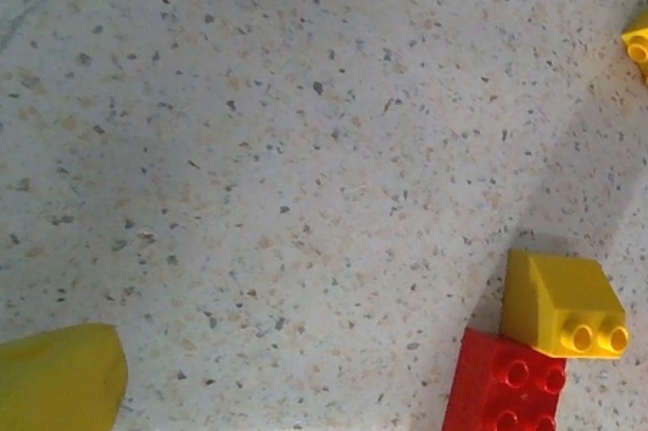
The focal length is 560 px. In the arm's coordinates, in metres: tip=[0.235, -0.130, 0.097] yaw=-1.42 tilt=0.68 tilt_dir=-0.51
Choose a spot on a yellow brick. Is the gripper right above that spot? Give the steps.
Yellow brick: pixel (563, 309)
Spot straight below the gripper: (271, 274)
Gap right in the image: about 0.088 m
Gap up in the image: about -0.013 m
Image right, in the arm's axes = (cos(yaw), sin(yaw)) = (cos(-1.42), sin(-1.42)) = (0.150, -0.989)
Image up, in the arm's axes = (-sin(yaw), cos(yaw)) = (0.989, 0.150)
Move = gap right * image right + gap up * image up = 0.088 * (0.150, -0.989) + (-0.013) * (0.989, 0.150) = (0.000, -0.089) m
New position = tip + move = (0.235, -0.130) + (0.000, -0.089) = (0.235, -0.219) m
Distance to move = sqrt(0.000^2 + (-0.089)^2) = 0.089 m
Lined up (within 0.02 m)? 0.089 >= 0.02, so no
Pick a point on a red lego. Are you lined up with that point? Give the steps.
Red lego: pixel (499, 423)
Spot straight below the gripper: (271, 274)
Gap right in the image: about 0.069 m
Gap up in the image: about -0.050 m
Image right, in the arm's axes = (cos(yaw), sin(yaw)) = (cos(-1.42), sin(-1.42)) = (0.150, -0.989)
Image up, in the arm's axes = (-sin(yaw), cos(yaw)) = (0.989, 0.150)
Move = gap right * image right + gap up * image up = 0.069 * (0.150, -0.989) + (-0.050) * (0.989, 0.150) = (-0.039, -0.076) m
New position = tip + move = (0.235, -0.130) + (-0.039, -0.076) = (0.196, -0.206) m
Distance to move = sqrt((-0.039)^2 + (-0.076)^2) = 0.085 m
Lined up (within 0.02 m)? 0.085 >= 0.02, so no
